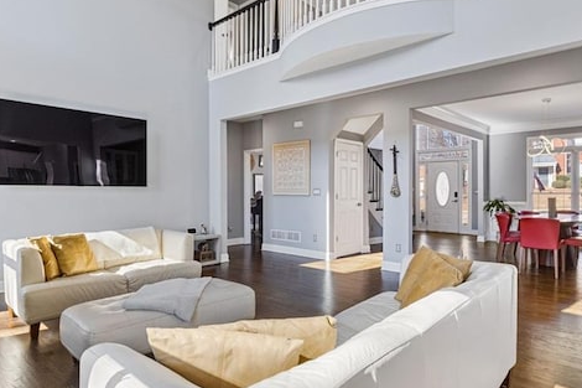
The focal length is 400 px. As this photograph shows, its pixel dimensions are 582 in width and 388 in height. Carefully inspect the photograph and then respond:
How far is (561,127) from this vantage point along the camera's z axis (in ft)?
26.4

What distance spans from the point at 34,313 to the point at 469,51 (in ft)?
14.0

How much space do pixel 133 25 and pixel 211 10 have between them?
1.43 meters

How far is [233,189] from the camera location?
8.58 metres

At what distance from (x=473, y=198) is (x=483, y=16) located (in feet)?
22.7

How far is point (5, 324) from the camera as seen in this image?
3.66 meters

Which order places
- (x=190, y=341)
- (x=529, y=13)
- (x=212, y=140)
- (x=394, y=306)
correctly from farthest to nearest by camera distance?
(x=212, y=140) > (x=529, y=13) > (x=394, y=306) > (x=190, y=341)

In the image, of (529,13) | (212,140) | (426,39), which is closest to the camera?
(529,13)

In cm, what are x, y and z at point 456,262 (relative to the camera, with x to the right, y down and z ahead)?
(103, 42, 244)

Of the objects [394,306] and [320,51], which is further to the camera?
[320,51]

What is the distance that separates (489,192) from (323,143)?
4827mm

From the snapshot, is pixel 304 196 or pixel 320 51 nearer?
pixel 320 51

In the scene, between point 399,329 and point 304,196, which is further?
point 304,196

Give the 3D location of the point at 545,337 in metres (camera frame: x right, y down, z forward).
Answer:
(2.01, 1.13, 3.05)

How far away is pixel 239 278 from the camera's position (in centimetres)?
530

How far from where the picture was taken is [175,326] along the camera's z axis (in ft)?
8.45

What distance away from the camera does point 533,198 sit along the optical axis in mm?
8583

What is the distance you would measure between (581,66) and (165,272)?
460 centimetres

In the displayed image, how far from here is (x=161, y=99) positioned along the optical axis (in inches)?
242

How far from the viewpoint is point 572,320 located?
3414 millimetres

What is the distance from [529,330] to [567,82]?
2.48m

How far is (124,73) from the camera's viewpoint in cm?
577

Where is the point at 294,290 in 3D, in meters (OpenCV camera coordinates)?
(0.04, 1.11, 4.61)
